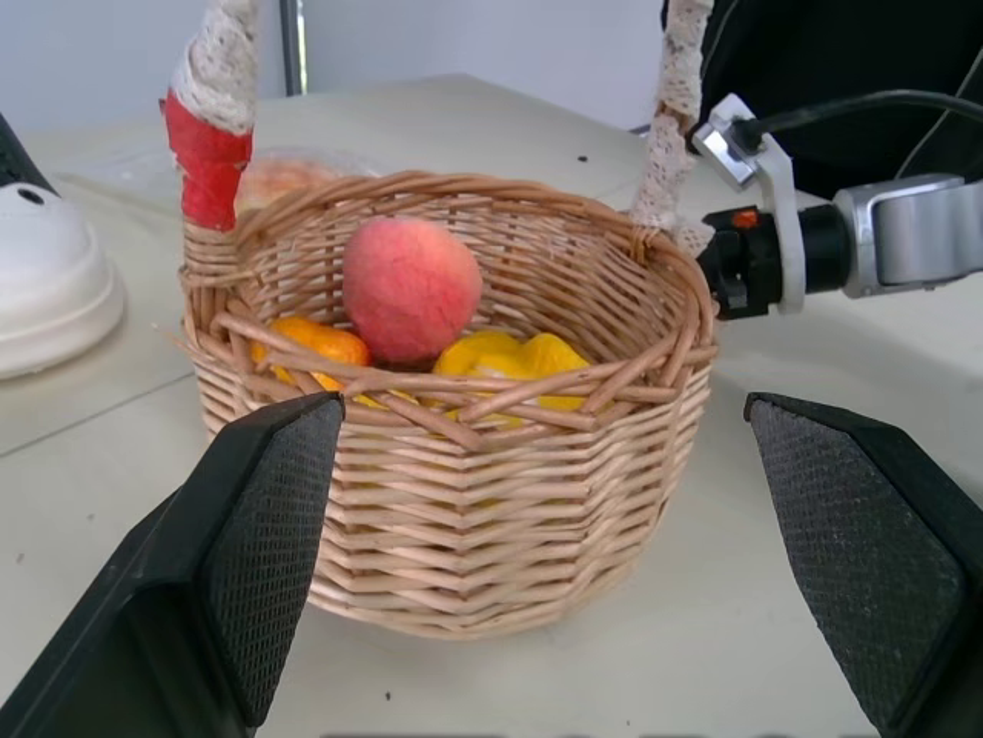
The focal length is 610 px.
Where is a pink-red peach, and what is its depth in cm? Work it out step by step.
Position in the image: (410, 291)
Edge pixels: (412, 219), (412, 362)
Size in the image = 362 - 219 = 143 px
Physical size ≈ 6.5 cm
Distance from the camera = focal length * physical size / size in the image = 610 * 6.5 / 143 = 27.7 cm
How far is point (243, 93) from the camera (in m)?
0.156
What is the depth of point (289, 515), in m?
0.078
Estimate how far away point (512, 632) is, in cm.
21.2
